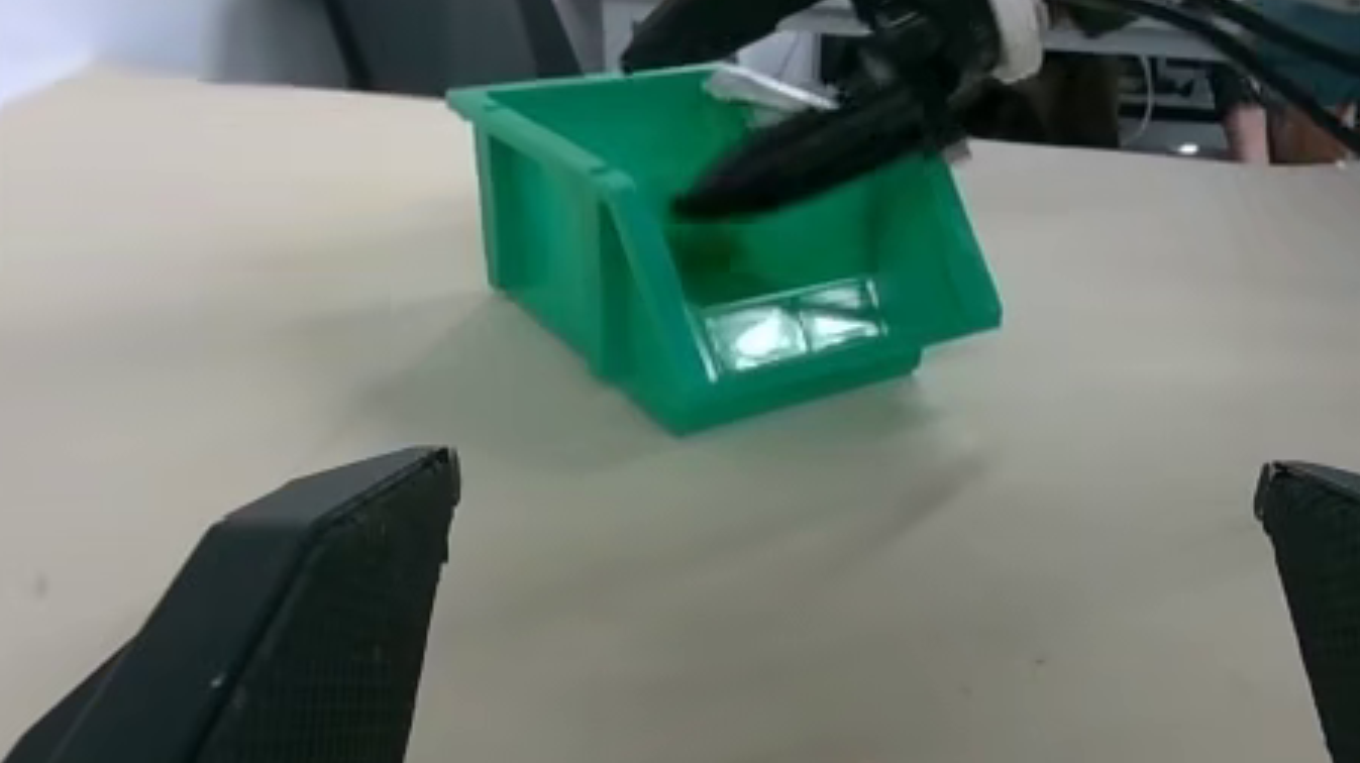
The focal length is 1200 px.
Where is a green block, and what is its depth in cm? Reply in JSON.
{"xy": [740, 319], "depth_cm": 38.4}
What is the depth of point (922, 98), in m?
0.340
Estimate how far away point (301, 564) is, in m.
0.072
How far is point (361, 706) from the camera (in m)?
0.078
